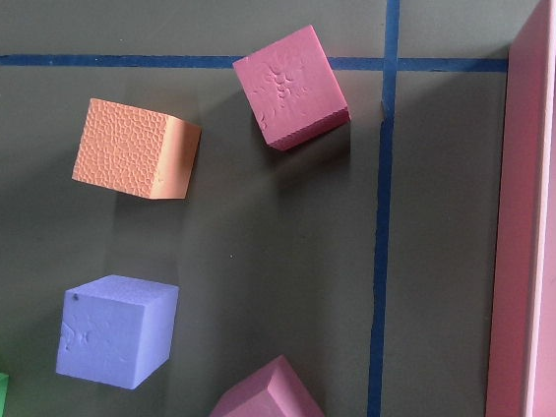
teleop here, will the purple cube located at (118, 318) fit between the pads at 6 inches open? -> yes
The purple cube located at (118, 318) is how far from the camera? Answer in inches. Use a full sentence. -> The range from the camera to the purple cube located at (118, 318) is 12.5 inches.
